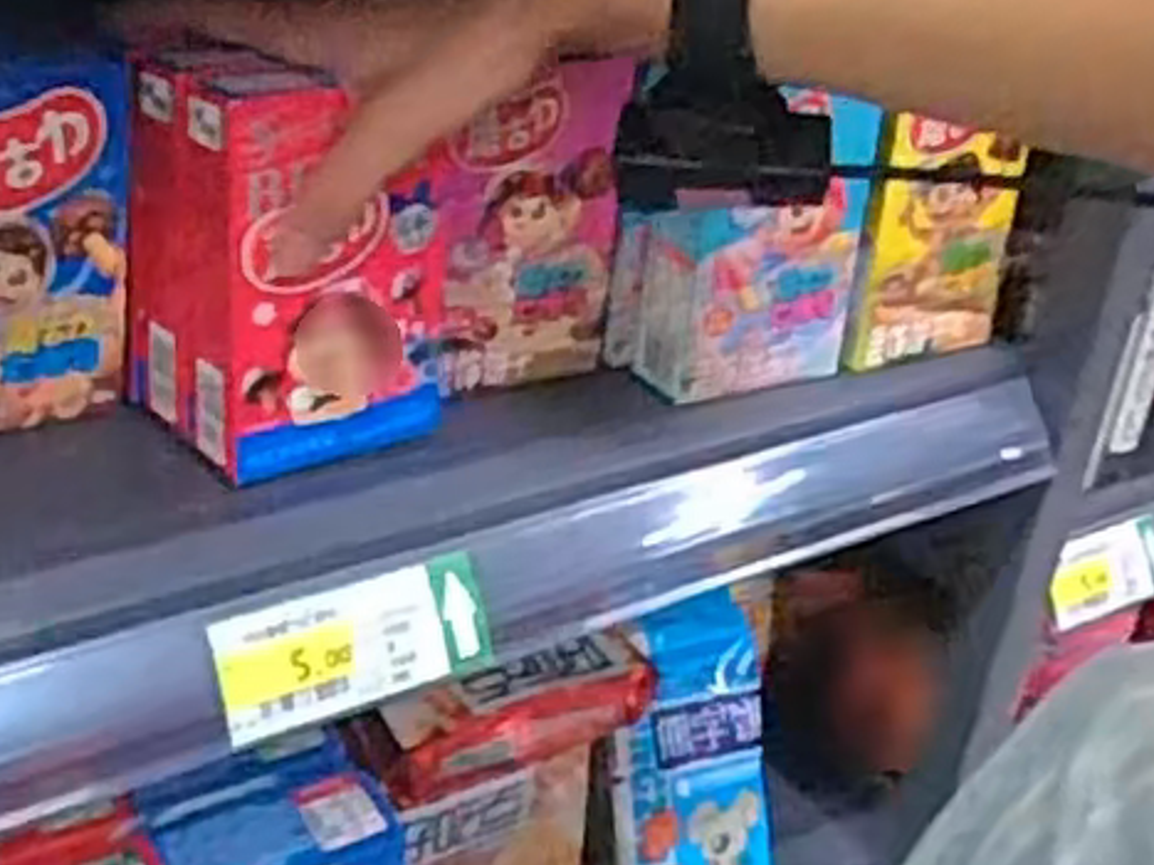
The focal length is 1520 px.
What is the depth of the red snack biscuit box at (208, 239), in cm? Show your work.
Edges: (239, 52), (239, 487)
Physical size ≈ 15.7 cm
Size in the image = 487 − 52 = 435 px
Depth = focal length × physical size / size in the image = 1520 × 15.7 / 435 = 54.9 cm
